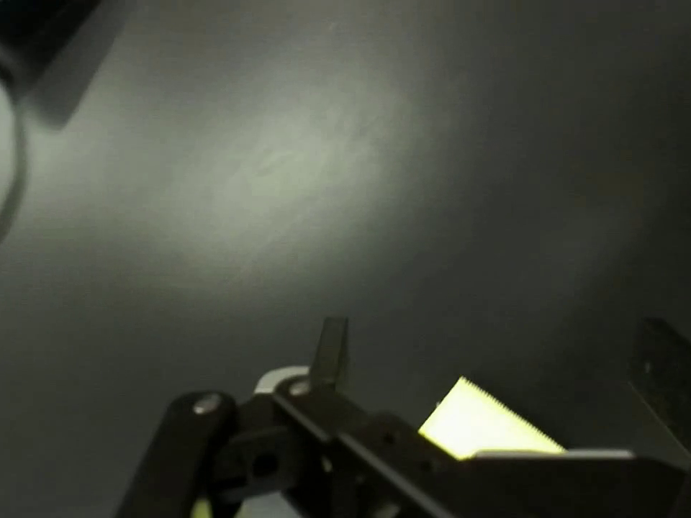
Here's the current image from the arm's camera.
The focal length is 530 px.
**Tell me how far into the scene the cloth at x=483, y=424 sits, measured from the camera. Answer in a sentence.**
From the lens, the cloth at x=483, y=424 is about 292 millimetres away.

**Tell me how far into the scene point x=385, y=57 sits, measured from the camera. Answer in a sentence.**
From the lens, point x=385, y=57 is about 364 millimetres away.

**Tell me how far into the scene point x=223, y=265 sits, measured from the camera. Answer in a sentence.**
From the lens, point x=223, y=265 is about 385 millimetres away.

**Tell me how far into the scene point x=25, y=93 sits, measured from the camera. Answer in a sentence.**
From the lens, point x=25, y=93 is about 488 millimetres away.

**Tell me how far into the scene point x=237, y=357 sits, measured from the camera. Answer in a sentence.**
From the lens, point x=237, y=357 is about 370 millimetres away.

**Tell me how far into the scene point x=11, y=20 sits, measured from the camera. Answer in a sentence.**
From the lens, point x=11, y=20 is about 510 millimetres away.

